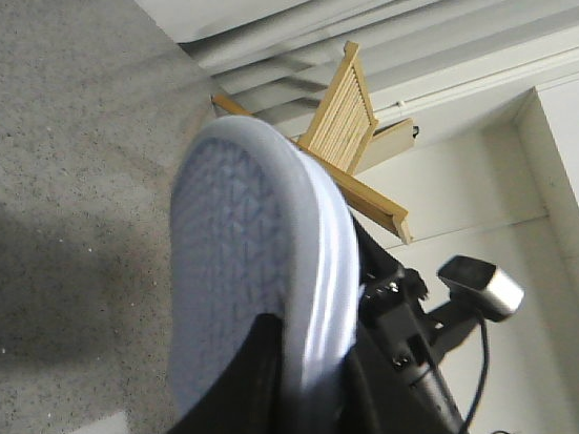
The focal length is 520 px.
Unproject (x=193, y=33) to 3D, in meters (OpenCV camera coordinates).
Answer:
(-0.152, -0.292, 0.827)

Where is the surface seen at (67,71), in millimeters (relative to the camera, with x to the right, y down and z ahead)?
(-211, -138, 503)

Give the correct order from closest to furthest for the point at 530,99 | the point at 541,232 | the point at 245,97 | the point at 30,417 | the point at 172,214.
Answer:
1. the point at 172,214
2. the point at 30,417
3. the point at 245,97
4. the point at 530,99
5. the point at 541,232

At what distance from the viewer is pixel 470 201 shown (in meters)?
1.484

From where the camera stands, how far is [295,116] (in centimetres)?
125.8

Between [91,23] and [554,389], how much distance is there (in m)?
1.339

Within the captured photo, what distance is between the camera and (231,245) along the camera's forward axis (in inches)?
5.77

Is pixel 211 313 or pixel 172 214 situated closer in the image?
pixel 211 313

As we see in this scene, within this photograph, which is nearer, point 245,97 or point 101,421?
point 101,421

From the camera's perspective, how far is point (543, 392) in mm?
1335

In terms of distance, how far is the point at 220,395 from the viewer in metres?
0.081

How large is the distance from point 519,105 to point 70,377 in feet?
4.175

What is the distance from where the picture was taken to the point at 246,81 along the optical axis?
3.524 ft

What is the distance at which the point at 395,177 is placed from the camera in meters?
1.586

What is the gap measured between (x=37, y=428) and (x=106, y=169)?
25.2 centimetres

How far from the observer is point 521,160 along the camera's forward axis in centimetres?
145.3

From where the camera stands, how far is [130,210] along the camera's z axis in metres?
0.546

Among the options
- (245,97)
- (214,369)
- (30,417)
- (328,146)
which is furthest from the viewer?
(245,97)

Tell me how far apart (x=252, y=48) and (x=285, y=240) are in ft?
3.010

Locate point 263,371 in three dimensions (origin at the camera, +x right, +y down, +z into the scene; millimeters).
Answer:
(-4, 26, 88)

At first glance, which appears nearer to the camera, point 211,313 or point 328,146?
point 211,313

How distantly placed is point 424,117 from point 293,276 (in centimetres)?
132.0

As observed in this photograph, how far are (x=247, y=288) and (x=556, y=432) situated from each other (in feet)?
4.793
